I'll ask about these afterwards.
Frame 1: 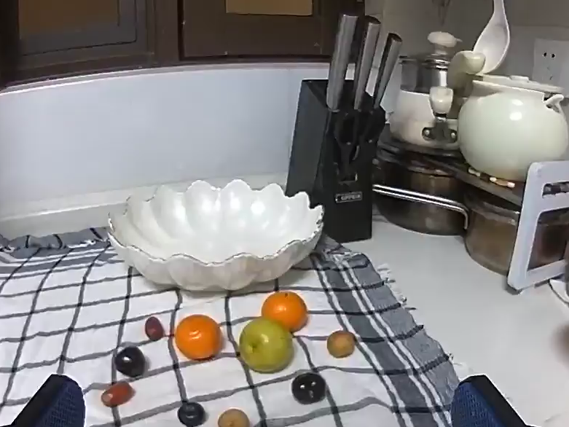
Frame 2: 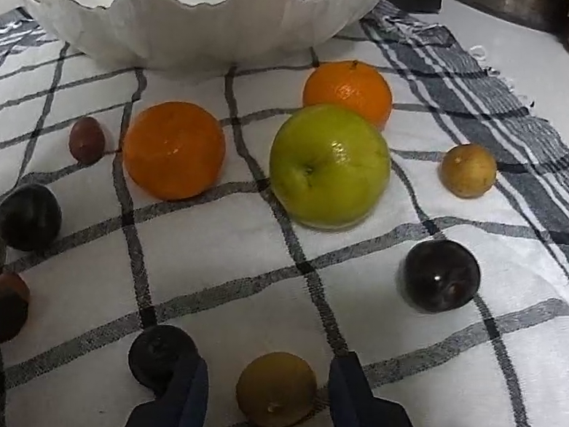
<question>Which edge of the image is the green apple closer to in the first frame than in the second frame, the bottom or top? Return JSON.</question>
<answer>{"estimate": "bottom"}</answer>
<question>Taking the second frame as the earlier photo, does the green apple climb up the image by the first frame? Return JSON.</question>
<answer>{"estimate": "no"}</answer>
